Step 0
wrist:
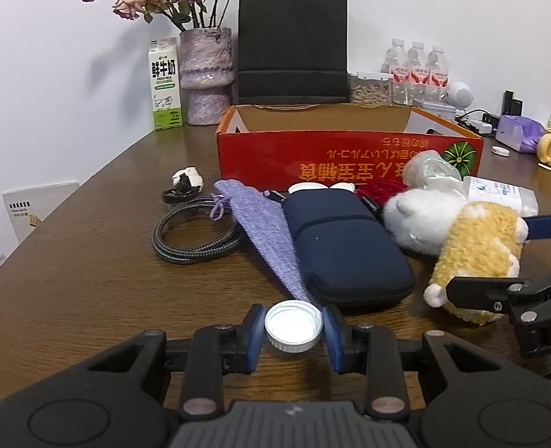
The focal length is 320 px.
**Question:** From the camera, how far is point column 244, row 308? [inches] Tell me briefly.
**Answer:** 8.3 inches, roughly.

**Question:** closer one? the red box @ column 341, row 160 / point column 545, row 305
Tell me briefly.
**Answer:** Point column 545, row 305 is the nearer one.

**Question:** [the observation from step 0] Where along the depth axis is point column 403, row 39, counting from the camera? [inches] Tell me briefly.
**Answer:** About 28.0 inches from the camera.

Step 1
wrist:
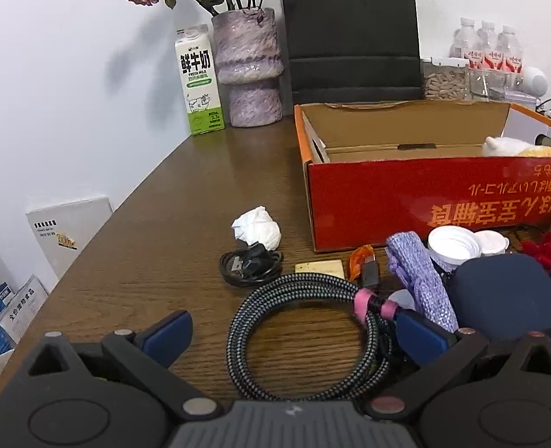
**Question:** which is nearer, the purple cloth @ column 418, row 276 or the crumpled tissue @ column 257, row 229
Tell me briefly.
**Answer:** The purple cloth, by the look of it.

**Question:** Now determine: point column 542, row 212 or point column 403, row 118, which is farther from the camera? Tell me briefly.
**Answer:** Point column 403, row 118 is further away.

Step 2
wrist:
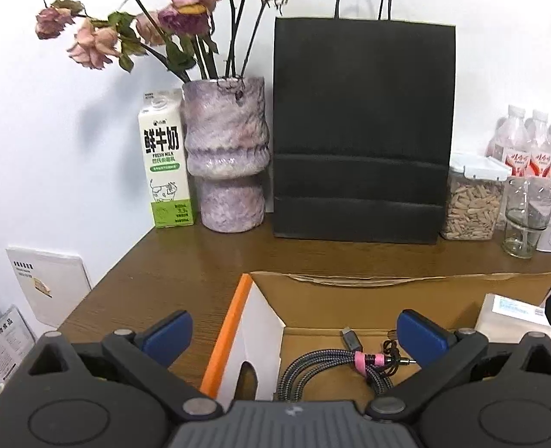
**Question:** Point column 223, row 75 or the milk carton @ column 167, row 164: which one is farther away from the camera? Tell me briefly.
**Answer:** The milk carton @ column 167, row 164, I'd say.

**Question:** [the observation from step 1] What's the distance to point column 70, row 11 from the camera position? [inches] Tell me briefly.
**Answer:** The camera is 23.3 inches from point column 70, row 11.

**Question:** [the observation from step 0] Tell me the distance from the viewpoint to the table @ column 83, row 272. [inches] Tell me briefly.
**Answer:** Roughly 9.8 inches.

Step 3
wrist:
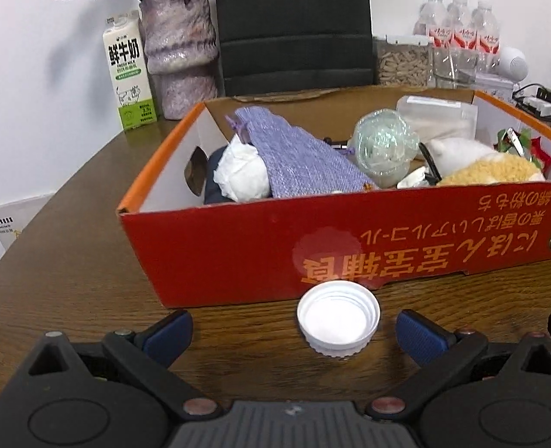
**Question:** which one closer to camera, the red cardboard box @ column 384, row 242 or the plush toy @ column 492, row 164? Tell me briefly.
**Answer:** The red cardboard box, I think.

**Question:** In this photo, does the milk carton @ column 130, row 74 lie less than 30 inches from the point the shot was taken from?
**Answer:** yes

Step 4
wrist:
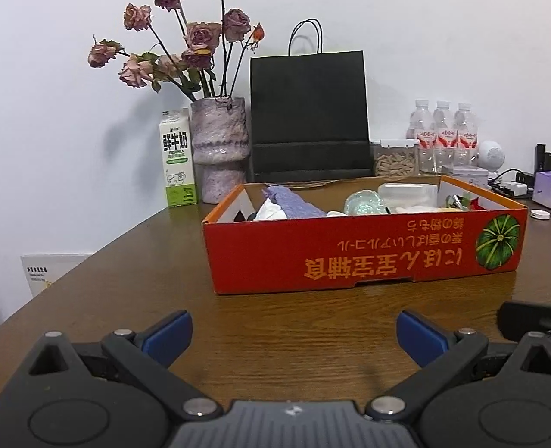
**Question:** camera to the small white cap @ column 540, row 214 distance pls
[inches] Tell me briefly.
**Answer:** The small white cap @ column 540, row 214 sits about 17.4 inches away.

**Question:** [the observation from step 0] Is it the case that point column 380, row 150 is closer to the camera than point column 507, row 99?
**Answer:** yes

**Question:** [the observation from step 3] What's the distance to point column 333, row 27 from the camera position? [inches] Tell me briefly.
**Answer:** It's about 17.9 inches away.

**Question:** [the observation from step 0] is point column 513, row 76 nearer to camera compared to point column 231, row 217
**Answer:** no

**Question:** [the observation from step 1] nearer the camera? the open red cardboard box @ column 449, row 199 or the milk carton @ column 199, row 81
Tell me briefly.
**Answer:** It's the open red cardboard box.

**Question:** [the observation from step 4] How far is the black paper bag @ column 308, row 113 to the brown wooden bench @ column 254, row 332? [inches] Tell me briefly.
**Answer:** Around 21.4 inches.

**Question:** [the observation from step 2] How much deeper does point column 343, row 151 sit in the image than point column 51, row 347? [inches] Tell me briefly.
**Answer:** Depth difference is 14.3 inches.

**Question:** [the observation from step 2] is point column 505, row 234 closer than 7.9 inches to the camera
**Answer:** no

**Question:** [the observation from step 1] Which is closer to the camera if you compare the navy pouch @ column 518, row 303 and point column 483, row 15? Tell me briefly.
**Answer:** The closer one is the navy pouch @ column 518, row 303.

